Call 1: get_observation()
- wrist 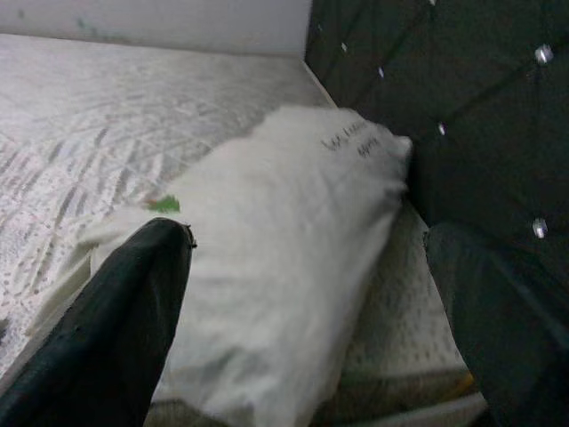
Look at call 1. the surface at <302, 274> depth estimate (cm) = 38.1
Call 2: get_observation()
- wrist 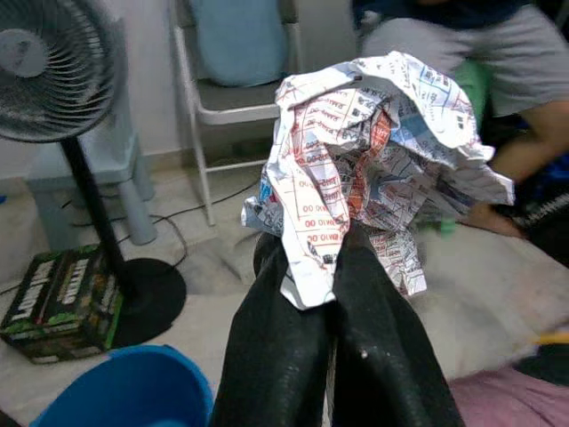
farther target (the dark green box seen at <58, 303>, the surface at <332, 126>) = dark green box seen at <58, 303>
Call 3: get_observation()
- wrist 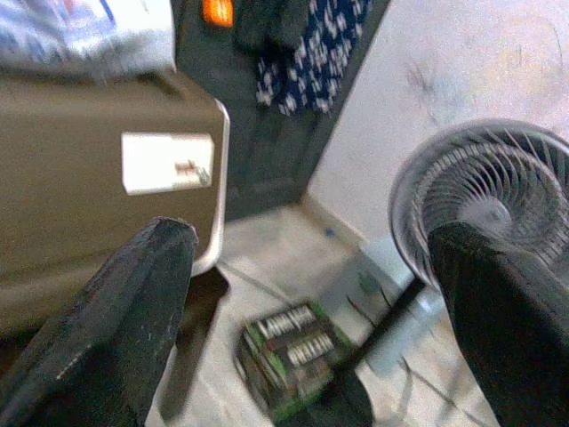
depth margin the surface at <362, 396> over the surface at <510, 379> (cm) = 92.1
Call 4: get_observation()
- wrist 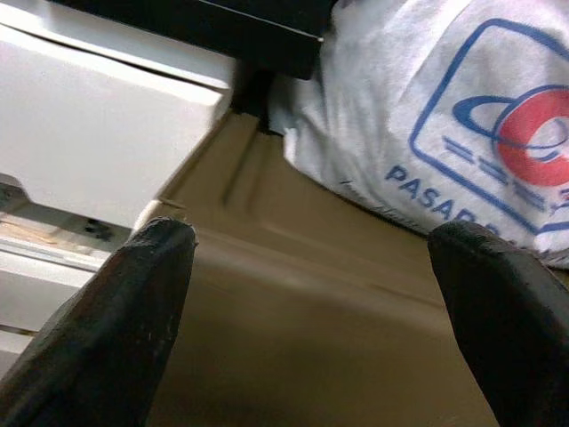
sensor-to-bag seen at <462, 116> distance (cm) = 22.9
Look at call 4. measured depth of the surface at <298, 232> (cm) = 21.6
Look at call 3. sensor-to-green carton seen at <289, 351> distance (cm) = 87.6
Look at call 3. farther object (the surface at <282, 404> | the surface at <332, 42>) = surface at <332, 42>
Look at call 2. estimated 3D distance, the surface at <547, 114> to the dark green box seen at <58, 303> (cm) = 123.6
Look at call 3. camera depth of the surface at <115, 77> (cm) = 40.2
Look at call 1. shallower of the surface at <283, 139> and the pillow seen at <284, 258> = pillow seen at <284, 258>
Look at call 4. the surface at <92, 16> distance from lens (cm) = 25.1
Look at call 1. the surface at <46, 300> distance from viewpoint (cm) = 43.0
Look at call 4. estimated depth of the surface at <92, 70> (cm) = 25.6
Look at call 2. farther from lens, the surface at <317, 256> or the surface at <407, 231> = surface at <407, 231>
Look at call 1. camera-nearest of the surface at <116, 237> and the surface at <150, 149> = surface at <116, 237>
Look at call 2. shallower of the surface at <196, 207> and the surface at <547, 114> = surface at <547, 114>
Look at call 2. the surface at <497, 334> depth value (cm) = 91.2
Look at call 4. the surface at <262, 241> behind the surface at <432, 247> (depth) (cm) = 7.0
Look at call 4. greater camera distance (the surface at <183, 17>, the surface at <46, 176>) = surface at <46, 176>
